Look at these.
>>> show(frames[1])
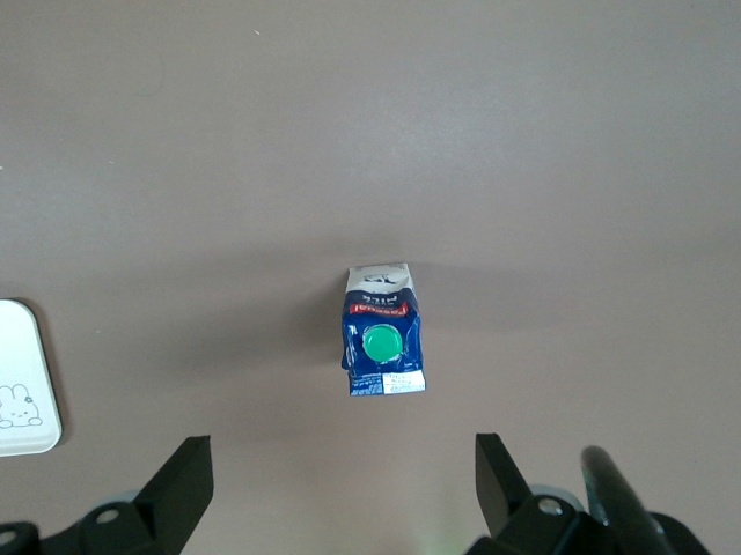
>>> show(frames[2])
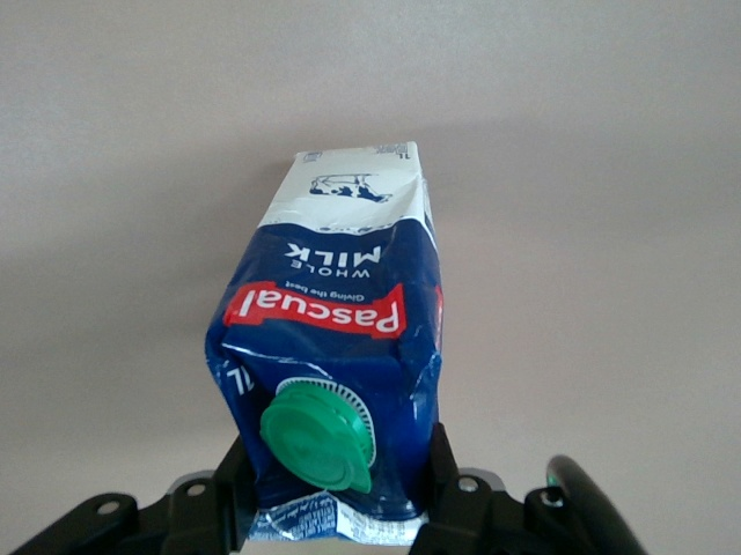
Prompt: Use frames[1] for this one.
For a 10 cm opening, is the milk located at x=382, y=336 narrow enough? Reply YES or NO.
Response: YES

